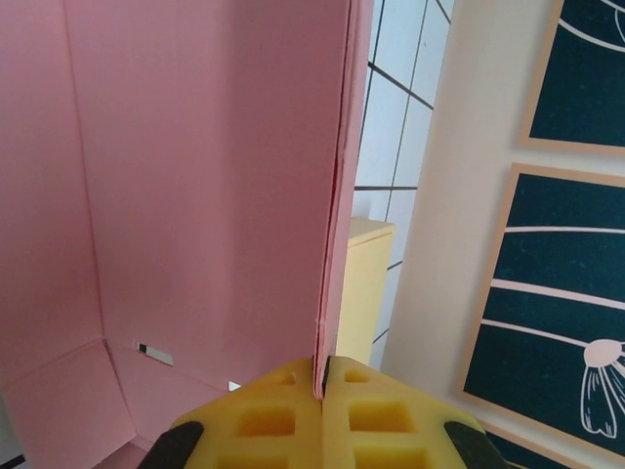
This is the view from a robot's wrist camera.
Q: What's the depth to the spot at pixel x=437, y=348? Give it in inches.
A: 22 inches
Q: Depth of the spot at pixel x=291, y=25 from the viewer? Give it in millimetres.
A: 85 millimetres
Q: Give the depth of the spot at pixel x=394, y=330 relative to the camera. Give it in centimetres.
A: 58 centimetres
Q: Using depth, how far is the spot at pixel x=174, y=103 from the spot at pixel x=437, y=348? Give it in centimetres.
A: 53 centimetres
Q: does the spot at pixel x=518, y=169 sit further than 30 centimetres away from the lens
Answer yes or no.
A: Yes
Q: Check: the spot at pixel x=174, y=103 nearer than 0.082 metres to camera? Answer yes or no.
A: No
